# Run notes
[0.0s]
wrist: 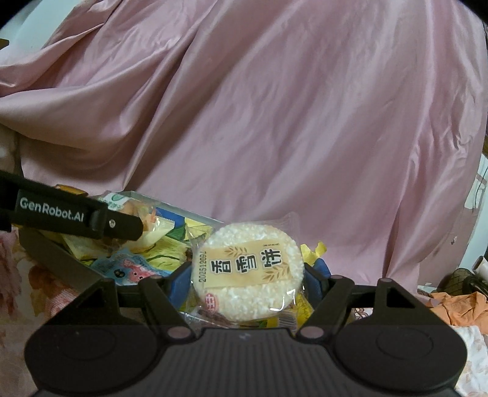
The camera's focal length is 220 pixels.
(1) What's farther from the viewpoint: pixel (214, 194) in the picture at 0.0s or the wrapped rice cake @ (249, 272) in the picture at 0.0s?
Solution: Pixel (214, 194) in the picture at 0.0s
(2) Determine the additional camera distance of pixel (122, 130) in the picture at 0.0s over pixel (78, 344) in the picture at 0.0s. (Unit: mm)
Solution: 251 mm
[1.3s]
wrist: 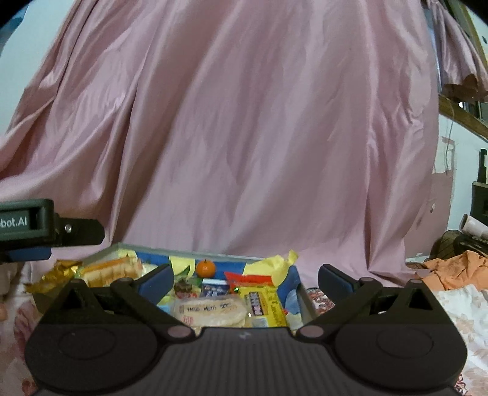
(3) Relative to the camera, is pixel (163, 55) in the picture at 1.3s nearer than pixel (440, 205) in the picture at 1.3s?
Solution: Yep
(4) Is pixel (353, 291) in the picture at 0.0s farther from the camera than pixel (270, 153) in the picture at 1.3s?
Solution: Nope
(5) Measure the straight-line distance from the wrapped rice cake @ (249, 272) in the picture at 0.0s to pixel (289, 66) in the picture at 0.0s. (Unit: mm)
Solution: 426 mm
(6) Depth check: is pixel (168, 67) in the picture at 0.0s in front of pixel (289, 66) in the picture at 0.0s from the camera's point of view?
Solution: Yep
